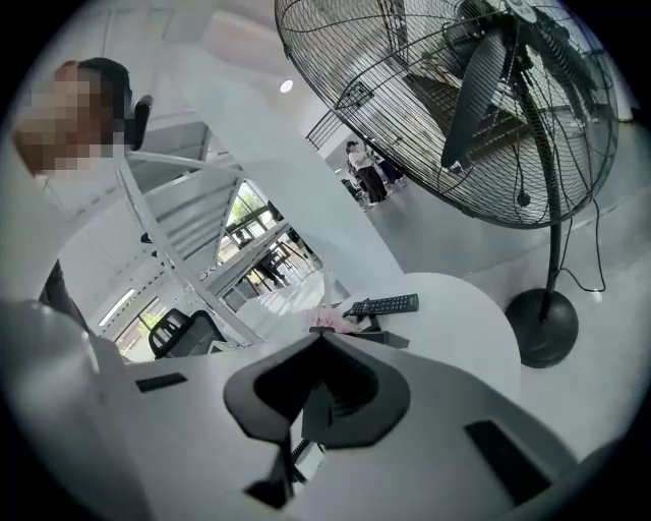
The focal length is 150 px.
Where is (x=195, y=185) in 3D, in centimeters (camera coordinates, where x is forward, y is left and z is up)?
(56.6, 62.7, 34.9)

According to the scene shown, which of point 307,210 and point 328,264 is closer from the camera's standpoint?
point 307,210

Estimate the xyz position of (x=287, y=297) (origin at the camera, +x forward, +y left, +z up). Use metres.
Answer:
(1.167, 0.307, -0.309)

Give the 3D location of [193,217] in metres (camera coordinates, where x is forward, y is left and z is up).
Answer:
(0.767, 0.827, 0.257)

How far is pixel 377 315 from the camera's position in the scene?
346 millimetres

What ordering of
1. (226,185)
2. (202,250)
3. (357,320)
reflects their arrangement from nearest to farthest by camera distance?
(357,320), (226,185), (202,250)

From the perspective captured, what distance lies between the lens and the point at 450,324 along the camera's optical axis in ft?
0.712

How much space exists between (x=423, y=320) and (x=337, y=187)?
1.919 feet

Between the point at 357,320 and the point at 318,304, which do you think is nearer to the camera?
the point at 357,320

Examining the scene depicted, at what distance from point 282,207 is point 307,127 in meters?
6.213

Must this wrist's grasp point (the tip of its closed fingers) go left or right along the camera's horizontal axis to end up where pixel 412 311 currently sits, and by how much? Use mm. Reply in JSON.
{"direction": "right", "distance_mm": 191}

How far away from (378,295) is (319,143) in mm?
6345

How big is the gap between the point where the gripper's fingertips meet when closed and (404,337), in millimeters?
244

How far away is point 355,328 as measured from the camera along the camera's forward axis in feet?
1.118

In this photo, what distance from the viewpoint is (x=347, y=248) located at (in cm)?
66.6

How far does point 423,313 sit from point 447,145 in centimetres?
30.2

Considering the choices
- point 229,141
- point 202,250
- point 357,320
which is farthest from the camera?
point 202,250

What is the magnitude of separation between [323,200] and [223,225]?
1101 mm

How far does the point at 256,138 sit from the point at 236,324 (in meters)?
0.708

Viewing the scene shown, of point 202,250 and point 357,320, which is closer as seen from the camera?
point 357,320

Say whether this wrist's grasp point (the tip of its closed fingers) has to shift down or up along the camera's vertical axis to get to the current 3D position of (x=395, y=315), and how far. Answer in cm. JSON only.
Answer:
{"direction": "down", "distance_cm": 7.6}

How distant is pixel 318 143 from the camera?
499.5 centimetres

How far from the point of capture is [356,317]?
1.253ft

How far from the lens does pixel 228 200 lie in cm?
96.9

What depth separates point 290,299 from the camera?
3.570ft

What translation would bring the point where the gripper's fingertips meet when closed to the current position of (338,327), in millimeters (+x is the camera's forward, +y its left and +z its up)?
(208, -32, -95)

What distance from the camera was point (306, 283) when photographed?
3.749 feet
